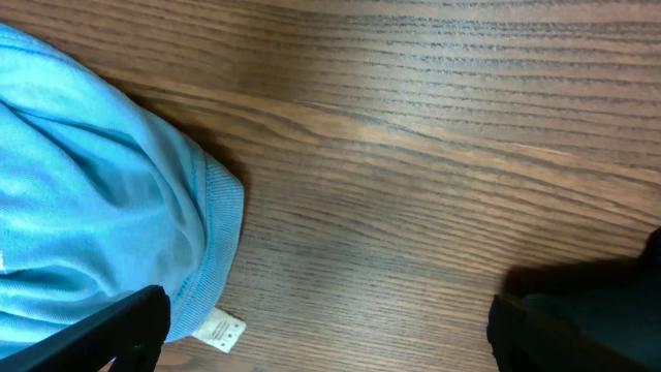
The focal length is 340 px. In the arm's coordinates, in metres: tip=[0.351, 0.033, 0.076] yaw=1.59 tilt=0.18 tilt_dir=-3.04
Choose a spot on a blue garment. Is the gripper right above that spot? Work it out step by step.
Blue garment: pixel (93, 186)
Where the gripper would land: (331, 207)
Gap right in the picture ≈ -0.113 m
Gap up in the picture ≈ 0.015 m
Picture right, in the arm's axes = (cos(yaw), sin(yaw)) = (cos(1.59), sin(1.59)) = (-0.019, 1.000)
Picture up, in the arm's axes = (-sin(yaw), cos(yaw)) = (-1.000, -0.019)
Move = gap right · picture right + gap up · picture up = -0.113 · (-0.019, 1.000) + 0.015 · (-1.000, -0.019) = (-0.013, -0.113) m
Target = tip + move = (0.351, 0.033) + (-0.013, -0.113) = (0.338, -0.080) m
Distance to move = √((-0.013)² + (-0.113)²) = 0.114 m
Lined up (within 0.02 m)? 0.114 ≥ 0.02, so no
